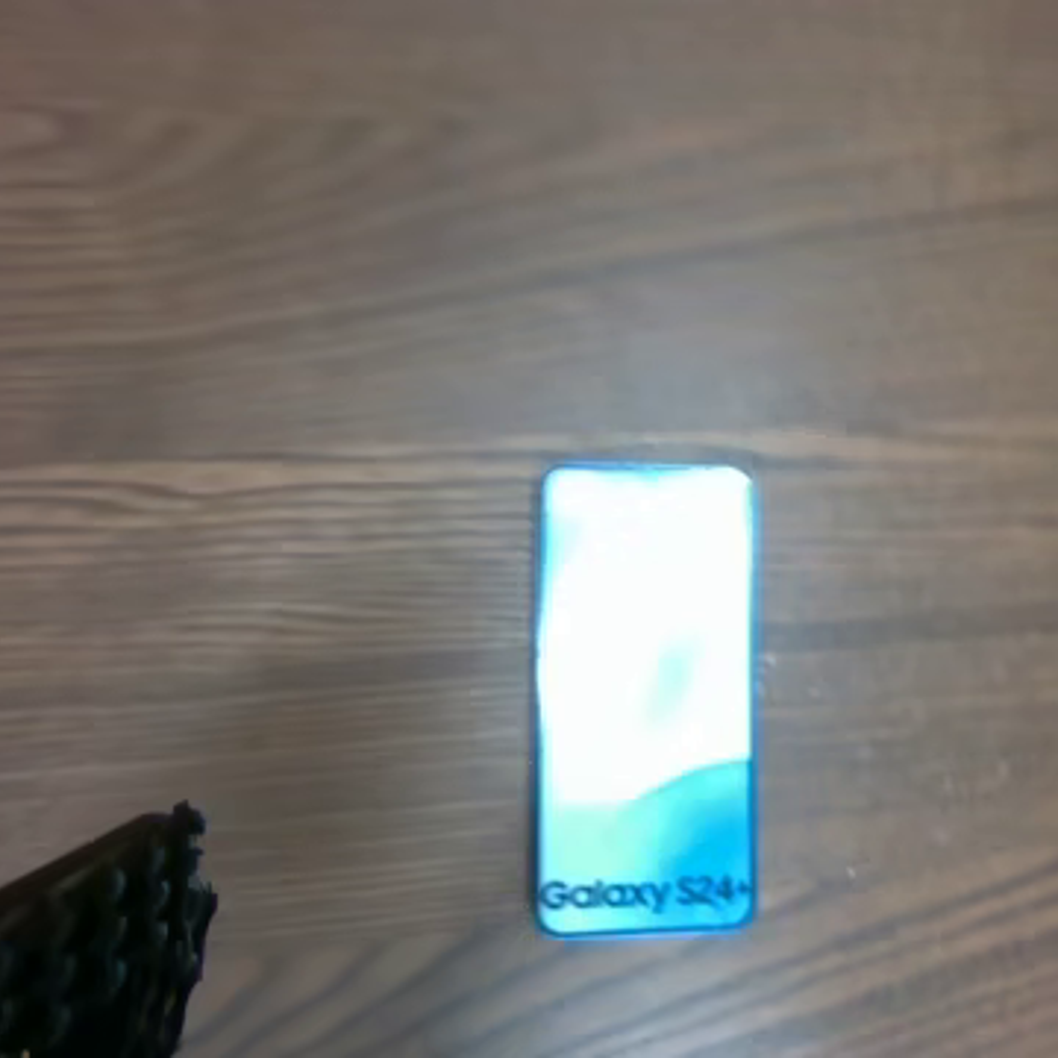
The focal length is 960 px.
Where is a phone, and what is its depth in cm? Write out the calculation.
Pixel: (648, 527)
Edge pixels: (646, 465), (646, 933)
Span in the image = 933 - 465 = 468 px
True span: about 15.8 cm
Depth = focal length * true span / span in the image = 960 * 15.8 / 468 = 32.4 cm
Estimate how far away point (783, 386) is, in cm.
35.8
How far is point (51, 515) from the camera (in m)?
0.31
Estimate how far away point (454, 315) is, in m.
0.34
